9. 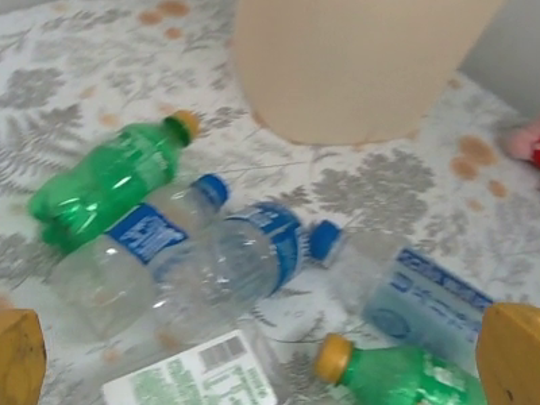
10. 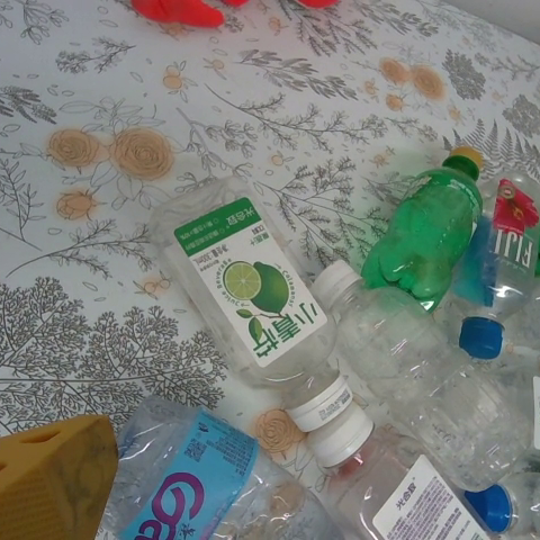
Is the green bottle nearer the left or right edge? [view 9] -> left
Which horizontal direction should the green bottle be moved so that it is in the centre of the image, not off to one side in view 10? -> left
